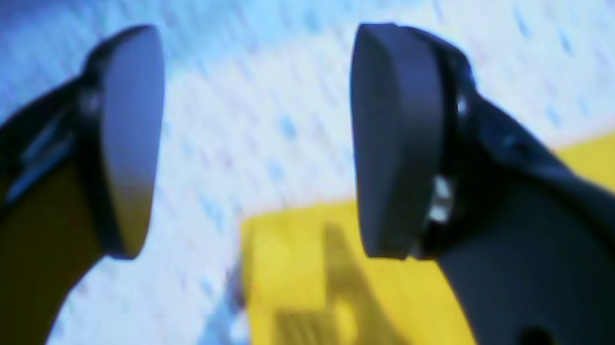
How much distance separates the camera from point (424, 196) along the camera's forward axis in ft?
0.301

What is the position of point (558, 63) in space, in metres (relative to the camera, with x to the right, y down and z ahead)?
(0.183, -0.081, 0.405)

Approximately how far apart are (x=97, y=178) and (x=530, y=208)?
0.217ft

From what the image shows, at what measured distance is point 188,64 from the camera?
1.700ft

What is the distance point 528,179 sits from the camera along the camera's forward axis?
3.03 inches

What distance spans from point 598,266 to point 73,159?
0.243ft

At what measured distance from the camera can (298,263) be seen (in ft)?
1.256

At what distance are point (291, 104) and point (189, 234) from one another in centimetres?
13.5

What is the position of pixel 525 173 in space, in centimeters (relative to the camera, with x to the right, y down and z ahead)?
(3.0, 0.0, 7.8)

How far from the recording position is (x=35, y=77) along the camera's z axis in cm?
57.7

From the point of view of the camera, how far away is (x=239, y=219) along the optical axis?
1.354 feet

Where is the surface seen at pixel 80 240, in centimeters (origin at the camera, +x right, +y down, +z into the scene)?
(-3.9, 1.1, 9.3)

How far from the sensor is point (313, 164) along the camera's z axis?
42.0cm

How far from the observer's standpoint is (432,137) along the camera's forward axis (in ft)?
0.285

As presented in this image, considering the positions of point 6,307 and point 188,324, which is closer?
point 6,307

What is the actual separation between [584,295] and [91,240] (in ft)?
0.250

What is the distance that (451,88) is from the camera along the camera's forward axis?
88 mm

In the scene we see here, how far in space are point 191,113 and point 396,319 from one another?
251mm

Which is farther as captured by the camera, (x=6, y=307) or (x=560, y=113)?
(x=560, y=113)

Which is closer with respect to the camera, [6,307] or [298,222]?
[6,307]

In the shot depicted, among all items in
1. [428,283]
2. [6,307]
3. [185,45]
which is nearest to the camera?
[6,307]

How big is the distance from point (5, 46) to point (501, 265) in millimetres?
689

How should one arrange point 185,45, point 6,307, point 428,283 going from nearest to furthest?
point 6,307, point 428,283, point 185,45
